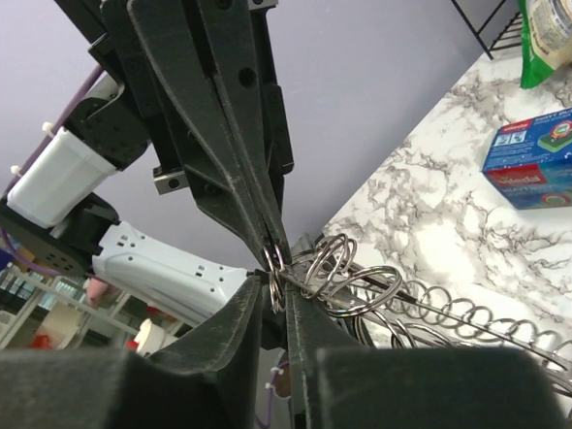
Question: Depth reading at the blue box located at [541, 159]?
Answer: About 34.2 centimeters.

Question: Is the blue box located at [541, 159] found on the right side of the jaws from the camera's view? Answer yes or no.
Answer: Yes.

